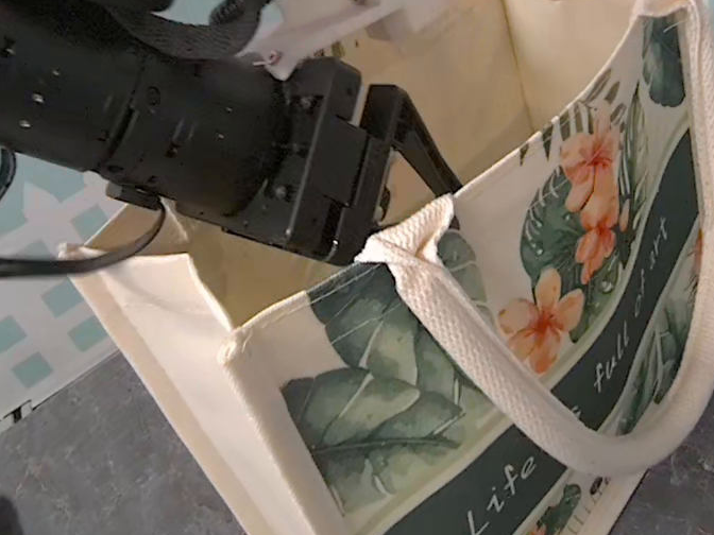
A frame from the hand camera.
Where along the depth axis is point (598, 463), counting from the camera? (in cm) Roughly is fine. Reply in plain English.
Depth: 27 cm.
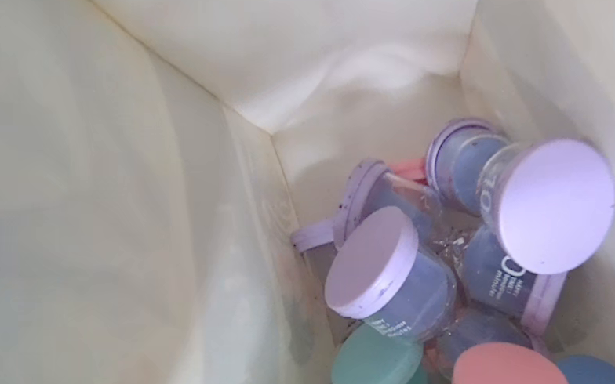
Where along the depth axis is point (369, 284), counting from the camera? (in cm) Roughly is fine. Reply in plain English.
Depth: 18 cm.
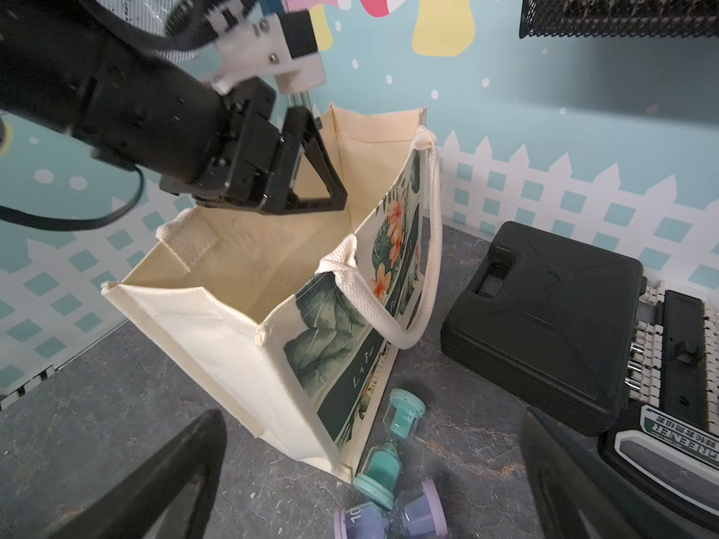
Where along the depth axis is point (435, 453), counting from the camera? (in cm) Roughly is fine. Reply in plain English.
Depth: 34 cm.
